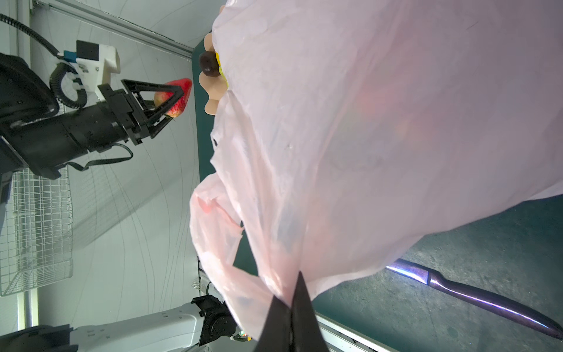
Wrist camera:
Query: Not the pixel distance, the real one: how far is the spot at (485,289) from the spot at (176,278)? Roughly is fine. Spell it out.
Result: Eighty-two centimetres
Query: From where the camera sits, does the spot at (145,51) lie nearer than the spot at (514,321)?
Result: No
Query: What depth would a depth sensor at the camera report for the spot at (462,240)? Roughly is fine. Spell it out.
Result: Twenty-four centimetres
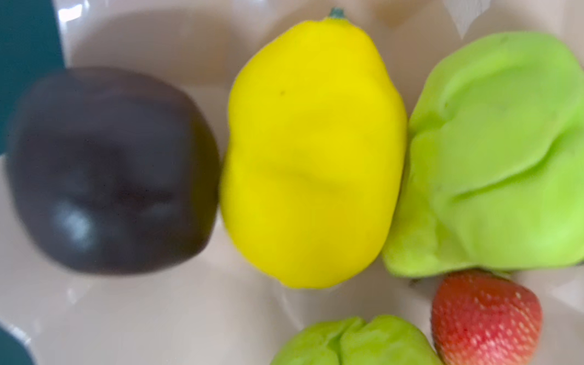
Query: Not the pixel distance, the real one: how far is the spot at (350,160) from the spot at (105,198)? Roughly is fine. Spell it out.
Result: Six centimetres
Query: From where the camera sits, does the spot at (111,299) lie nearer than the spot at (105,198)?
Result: No
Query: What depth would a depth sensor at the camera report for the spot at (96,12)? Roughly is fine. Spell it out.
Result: Thirteen centimetres
